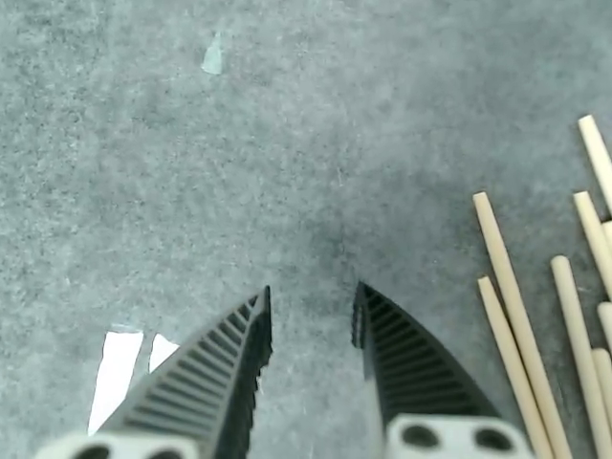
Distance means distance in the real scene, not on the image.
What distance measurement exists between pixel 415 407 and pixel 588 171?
0.415 feet

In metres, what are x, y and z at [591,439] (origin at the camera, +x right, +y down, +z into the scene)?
(0.106, 0.077, 0.158)

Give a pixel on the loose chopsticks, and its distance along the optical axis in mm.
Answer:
(507,277), 157 mm

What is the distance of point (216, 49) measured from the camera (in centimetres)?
16.8

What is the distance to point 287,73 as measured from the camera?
0.166 metres

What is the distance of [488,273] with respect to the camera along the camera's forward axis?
16.1 cm

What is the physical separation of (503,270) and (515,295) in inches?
0.39

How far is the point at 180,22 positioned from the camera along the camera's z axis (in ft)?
0.555

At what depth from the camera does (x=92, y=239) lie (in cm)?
17.0

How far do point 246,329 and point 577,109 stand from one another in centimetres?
14.4

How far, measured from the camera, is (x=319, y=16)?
0.544 feet

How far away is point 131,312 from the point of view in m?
0.169

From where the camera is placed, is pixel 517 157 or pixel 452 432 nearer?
pixel 452 432

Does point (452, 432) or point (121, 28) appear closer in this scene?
point (452, 432)

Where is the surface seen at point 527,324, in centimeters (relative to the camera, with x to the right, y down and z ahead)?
(8.0, 3.4, 15.5)

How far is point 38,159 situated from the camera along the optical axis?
17.1cm

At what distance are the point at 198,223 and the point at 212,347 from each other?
7.5 cm
